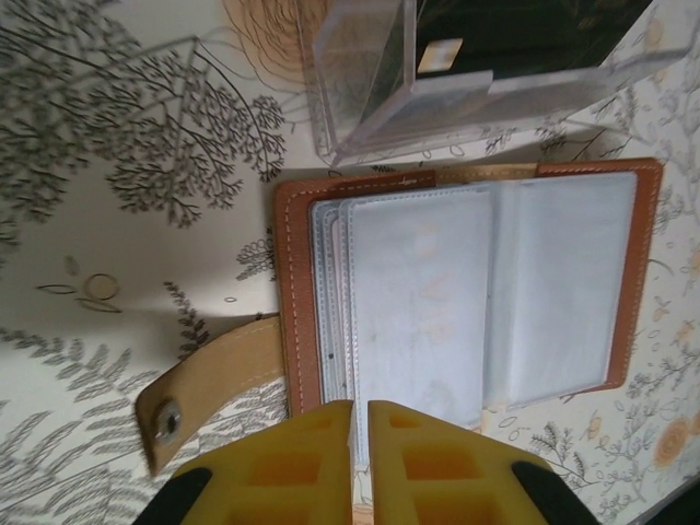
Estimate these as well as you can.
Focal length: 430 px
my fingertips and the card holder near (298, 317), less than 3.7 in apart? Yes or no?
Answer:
yes
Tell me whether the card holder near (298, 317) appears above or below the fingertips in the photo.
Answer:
above
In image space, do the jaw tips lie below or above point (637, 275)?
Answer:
below
